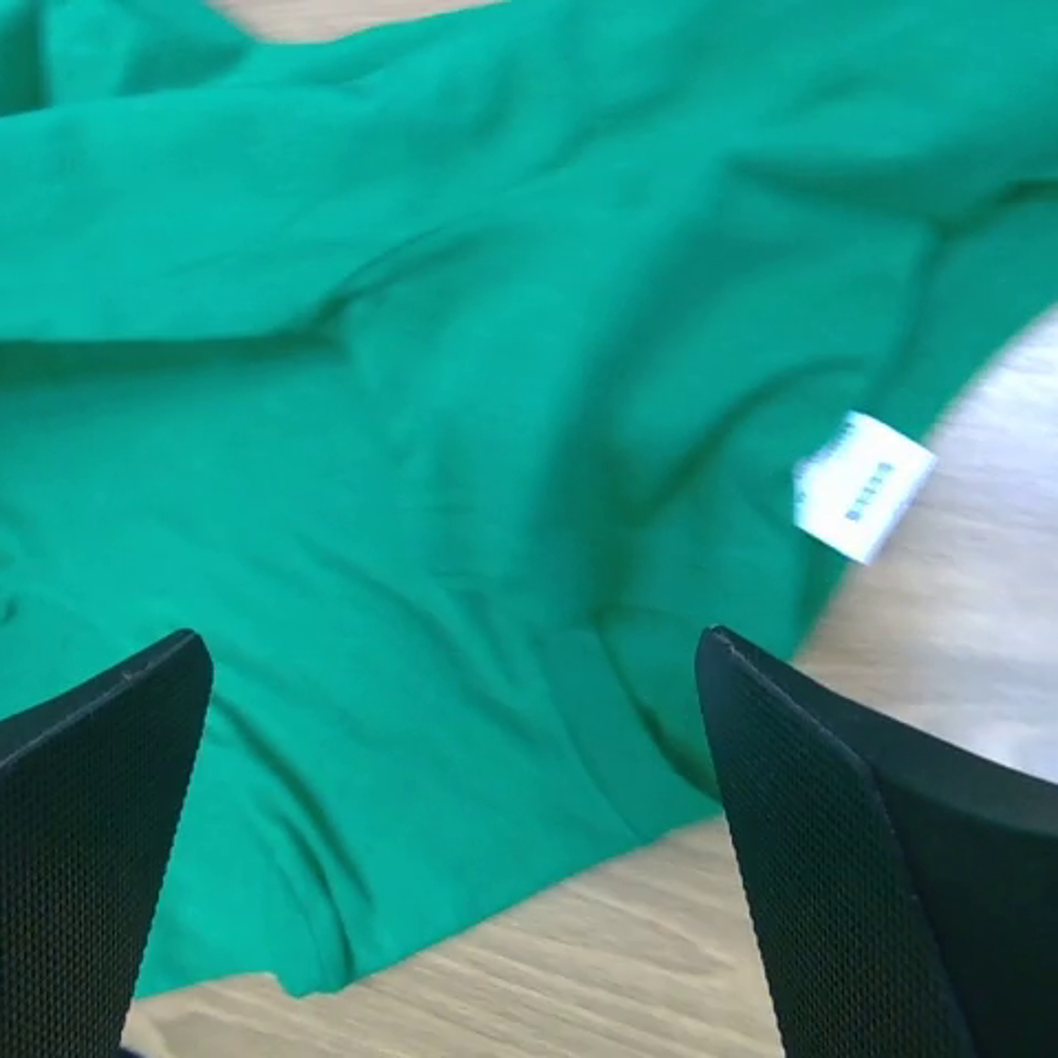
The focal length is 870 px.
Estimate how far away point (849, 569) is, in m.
0.212
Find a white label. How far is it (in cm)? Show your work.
Location: (856, 486)
Endpoints: (818, 539), (891, 429)
Apparent size = √((891 − 818)² + (539 − 429)²) = 132 px
Actual size ≈ 3.0 cm
Depth = focal length × actual size / apparent size = 870 × 3.0 / 132 = 19.8 cm
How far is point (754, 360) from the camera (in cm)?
20.5
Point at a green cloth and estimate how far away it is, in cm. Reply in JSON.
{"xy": [411, 358], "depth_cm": 24.0}
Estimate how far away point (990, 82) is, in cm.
18.5
